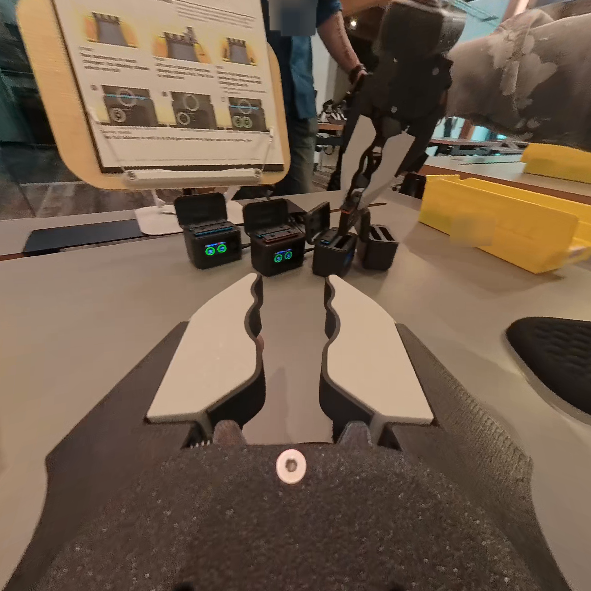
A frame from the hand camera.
Along the camera's viewing axis, pixel 170,349 is 3 in out.
Of pixel 206,436 and pixel 367,323, the more distant from the viewpoint is pixel 367,323.
The vector from pixel 351,78 to pixel 573,94 has a length of 46 in.
In the real scene, pixel 206,436 and pixel 435,142 are separated by 142 in, point to point.
